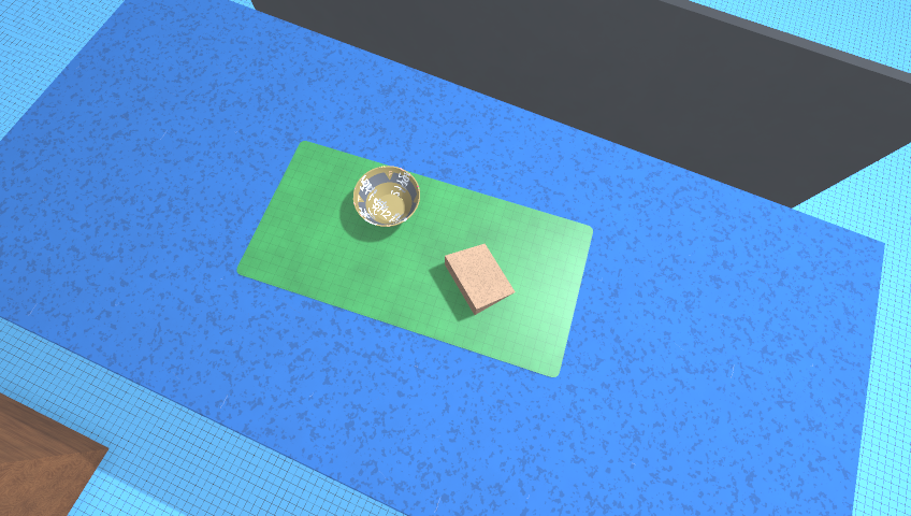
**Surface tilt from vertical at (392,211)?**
90 degrees

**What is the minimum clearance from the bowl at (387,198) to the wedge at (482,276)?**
7.7 centimetres

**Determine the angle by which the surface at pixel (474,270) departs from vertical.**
58 degrees

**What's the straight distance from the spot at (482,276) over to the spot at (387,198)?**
19.9 centimetres

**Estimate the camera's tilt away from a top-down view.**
18 degrees

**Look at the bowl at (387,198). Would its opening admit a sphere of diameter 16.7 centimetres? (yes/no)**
No

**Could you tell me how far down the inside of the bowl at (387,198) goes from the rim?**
4.3 centimetres

